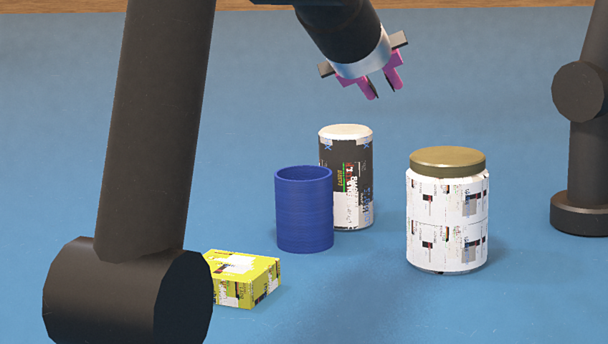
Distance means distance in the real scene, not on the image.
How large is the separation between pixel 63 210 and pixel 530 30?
6.037 feet

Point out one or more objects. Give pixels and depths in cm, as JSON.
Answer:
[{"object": "mug", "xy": [304, 208], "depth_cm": 108.5}, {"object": "can", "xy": [349, 173], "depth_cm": 114.3}]

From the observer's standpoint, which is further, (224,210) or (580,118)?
(224,210)

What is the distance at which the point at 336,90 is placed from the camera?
6.597 ft

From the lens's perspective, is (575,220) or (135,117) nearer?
(135,117)

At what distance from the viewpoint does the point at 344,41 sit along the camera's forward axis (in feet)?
2.599

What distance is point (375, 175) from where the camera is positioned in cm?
139.9

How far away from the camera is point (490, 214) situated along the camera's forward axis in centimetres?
121.3

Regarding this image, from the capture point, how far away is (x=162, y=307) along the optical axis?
21.01 inches

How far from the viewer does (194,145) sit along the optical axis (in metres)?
0.576

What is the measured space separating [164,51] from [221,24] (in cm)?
260.2

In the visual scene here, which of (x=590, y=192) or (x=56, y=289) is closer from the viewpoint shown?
(x=56, y=289)

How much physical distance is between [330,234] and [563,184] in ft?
1.303

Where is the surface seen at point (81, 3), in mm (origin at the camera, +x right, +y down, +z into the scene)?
(-835, -631, 3581)

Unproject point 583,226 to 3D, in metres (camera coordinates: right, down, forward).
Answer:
(0.327, 0.063, 1.117)

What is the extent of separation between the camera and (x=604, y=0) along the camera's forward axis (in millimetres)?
1053

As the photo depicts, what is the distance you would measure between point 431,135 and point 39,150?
0.661m

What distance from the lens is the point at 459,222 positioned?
1.005m
